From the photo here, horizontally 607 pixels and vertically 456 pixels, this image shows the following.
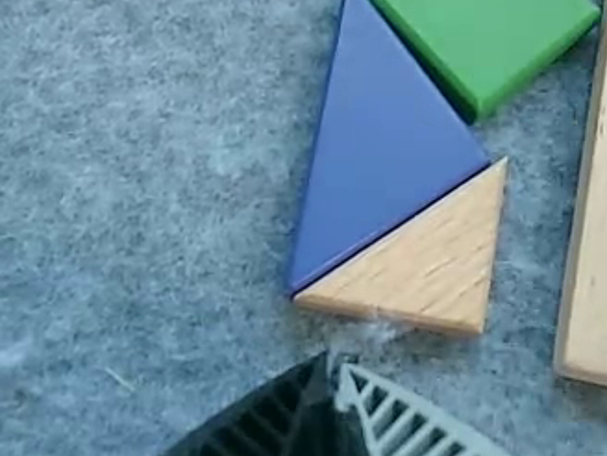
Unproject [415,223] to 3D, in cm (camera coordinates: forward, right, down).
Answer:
(14.7, 2.0, -0.1)

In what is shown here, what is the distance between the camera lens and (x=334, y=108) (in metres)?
0.152

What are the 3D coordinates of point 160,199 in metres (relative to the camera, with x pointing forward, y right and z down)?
(0.152, -0.025, -0.005)

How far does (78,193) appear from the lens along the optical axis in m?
0.152

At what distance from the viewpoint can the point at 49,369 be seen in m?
0.143

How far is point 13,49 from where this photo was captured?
0.160 meters

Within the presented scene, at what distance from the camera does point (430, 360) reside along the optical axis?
14.6 cm

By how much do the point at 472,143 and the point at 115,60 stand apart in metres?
0.068

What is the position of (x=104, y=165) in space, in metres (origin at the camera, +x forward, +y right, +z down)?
(0.153, -0.035, -0.011)

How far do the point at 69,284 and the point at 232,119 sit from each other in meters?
0.041

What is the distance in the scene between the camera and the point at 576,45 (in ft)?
0.548

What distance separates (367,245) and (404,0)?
0.047 metres

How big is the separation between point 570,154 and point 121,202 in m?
0.084

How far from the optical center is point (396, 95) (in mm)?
154

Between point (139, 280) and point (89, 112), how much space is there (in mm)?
33

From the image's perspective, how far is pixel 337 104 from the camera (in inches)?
6.01

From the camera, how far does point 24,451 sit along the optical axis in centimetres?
13.9

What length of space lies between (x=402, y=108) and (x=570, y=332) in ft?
0.165
